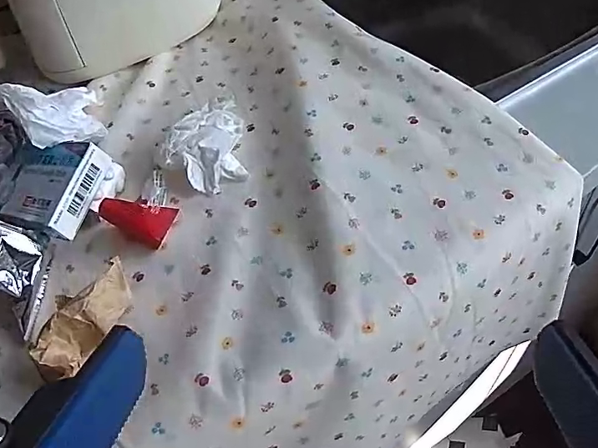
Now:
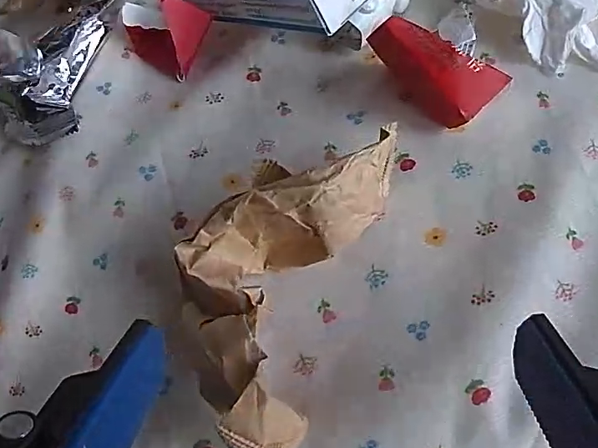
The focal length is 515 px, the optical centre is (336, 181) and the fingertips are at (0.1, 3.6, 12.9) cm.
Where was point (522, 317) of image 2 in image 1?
[215, 334]
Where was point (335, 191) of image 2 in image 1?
[93, 299]
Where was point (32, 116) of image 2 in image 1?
out of view
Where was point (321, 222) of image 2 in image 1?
[93, 317]
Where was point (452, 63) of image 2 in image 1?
[143, 214]
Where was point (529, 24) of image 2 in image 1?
[191, 171]
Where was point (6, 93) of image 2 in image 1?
out of view
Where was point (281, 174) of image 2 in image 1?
[67, 299]
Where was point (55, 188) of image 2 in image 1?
out of view
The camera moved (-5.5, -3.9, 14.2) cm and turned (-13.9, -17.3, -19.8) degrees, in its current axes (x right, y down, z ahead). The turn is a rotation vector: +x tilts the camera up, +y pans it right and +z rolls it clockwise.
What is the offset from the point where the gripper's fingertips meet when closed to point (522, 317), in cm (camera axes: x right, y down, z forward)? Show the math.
Match in image 1: (215, 334)
Lens distortion: too large to triangulate
Estimated depth ≈ 15.2 cm
Right of the camera ≈ 5.9 cm
Down from the camera ≈ 4.3 cm
Offset = (right, down, depth) - fingertips = (5.9, 4.3, 15.2) - (0.1, 3.6, 12.9) = (5.8, 0.7, 2.3) cm
If I closed now, would that point be between the fingertips? no
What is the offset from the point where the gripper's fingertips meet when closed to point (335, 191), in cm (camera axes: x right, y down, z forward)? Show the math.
Match in image 1: (93, 299)
Lens distortion: too large to triangulate
Estimated depth ≈ 15.2 cm
Right of the camera = (x - centre x) * depth / focal length = (335 - 336) * 15.2 / 515 = 0.0 cm
Down from the camera = (y - centre y) * depth / focal length = (191 - 181) * 15.2 / 515 = 0.3 cm
Offset = (right, down, depth) - fingertips = (0.0, 0.3, 15.2) - (0.1, 3.6, 12.9) = (-0.1, -3.3, 2.3) cm
If I closed now, would that point be between the fingertips? no
